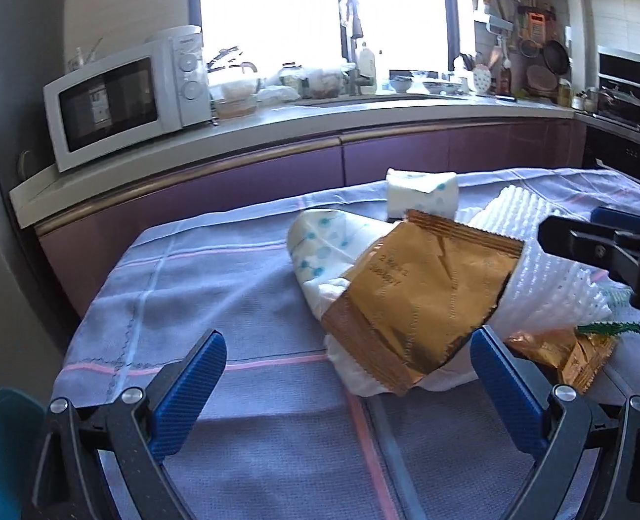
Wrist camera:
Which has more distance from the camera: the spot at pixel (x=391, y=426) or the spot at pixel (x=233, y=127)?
spot at pixel (x=233, y=127)

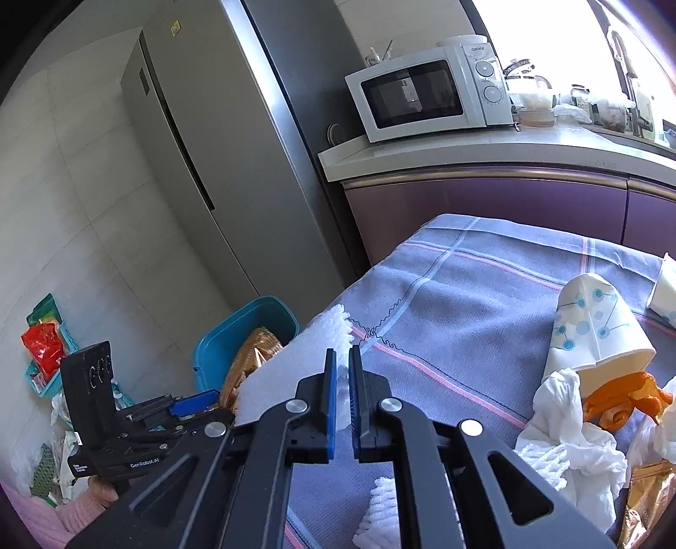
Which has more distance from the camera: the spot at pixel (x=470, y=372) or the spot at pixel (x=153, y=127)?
spot at pixel (x=153, y=127)

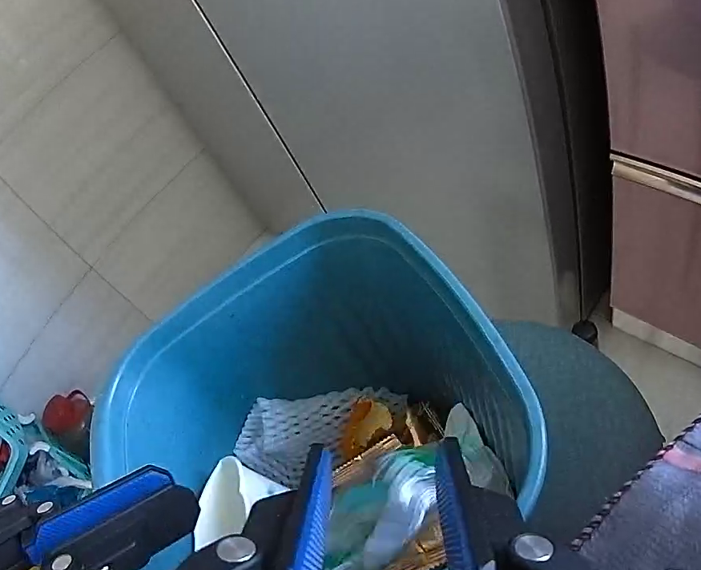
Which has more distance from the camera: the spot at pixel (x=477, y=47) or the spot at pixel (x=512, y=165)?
spot at pixel (x=512, y=165)

